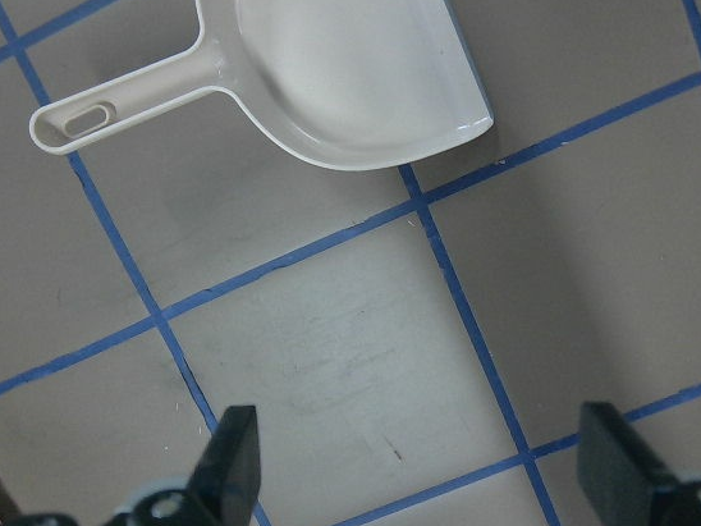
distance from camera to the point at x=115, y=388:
51.3 cm
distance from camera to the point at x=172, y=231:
49.5 cm
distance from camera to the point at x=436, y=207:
47.3 cm
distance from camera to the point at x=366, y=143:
45.7 cm
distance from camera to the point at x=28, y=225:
50.6 cm
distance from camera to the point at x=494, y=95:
46.1 cm
